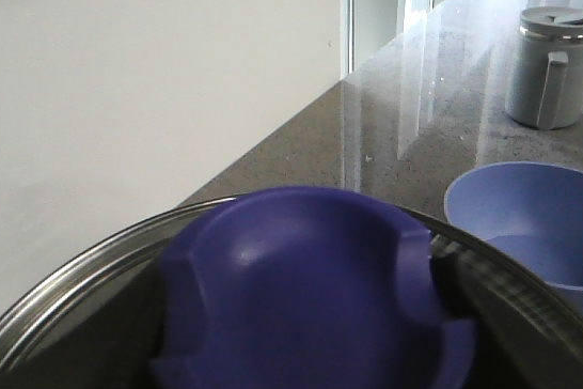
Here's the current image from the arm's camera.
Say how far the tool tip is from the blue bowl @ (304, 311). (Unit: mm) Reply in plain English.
The gap between the jaw tips and the blue bowl @ (304, 311) is about 16 mm.

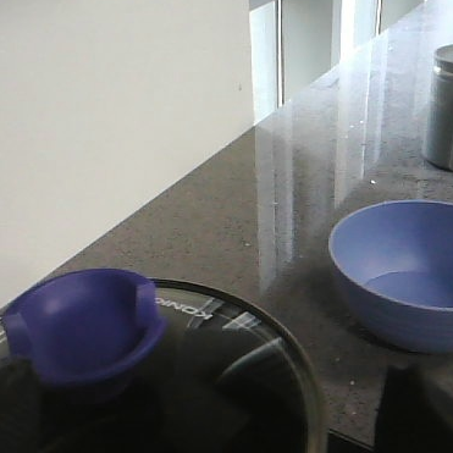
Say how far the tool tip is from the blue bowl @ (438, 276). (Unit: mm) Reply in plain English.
The gap between the jaw tips and the blue bowl @ (438, 276) is about 438 mm.

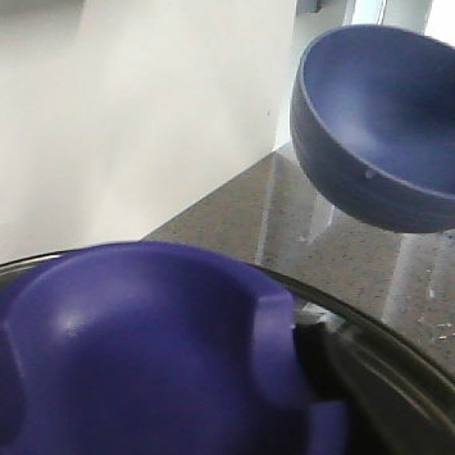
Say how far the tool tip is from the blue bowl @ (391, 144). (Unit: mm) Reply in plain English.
The gap between the jaw tips and the blue bowl @ (391, 144) is about 372 mm.

